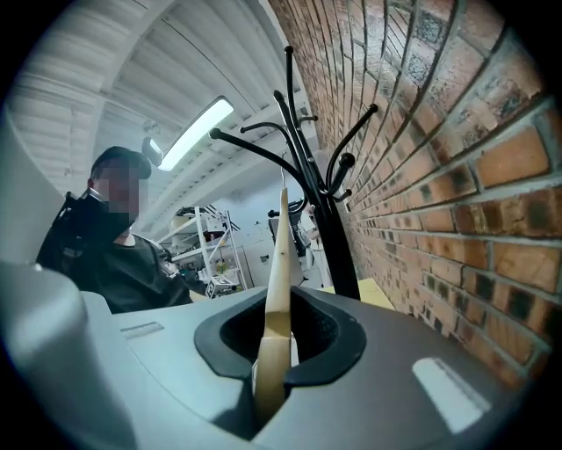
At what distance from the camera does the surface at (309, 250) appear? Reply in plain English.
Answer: The surface at (309, 250) is at a depth of 2.09 m.
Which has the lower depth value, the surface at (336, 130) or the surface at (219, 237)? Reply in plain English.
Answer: Between the surface at (336, 130) and the surface at (219, 237), the one more in the foreground is the surface at (336, 130).
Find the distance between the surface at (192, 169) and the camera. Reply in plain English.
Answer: From where the picture was taken, the surface at (192, 169) is about 1.98 m away.
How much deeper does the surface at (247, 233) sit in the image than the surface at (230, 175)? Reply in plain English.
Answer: The depth gap between the surface at (230, 175) and the farther surface at (247, 233) is 1.03 m.
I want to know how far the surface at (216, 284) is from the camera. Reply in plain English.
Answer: From where the picture was taken, the surface at (216, 284) is about 0.38 m away.
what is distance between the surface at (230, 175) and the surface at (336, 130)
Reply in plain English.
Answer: In the real scene, the surface at (230, 175) and the surface at (336, 130) are separated by 1.91 m, point to point.
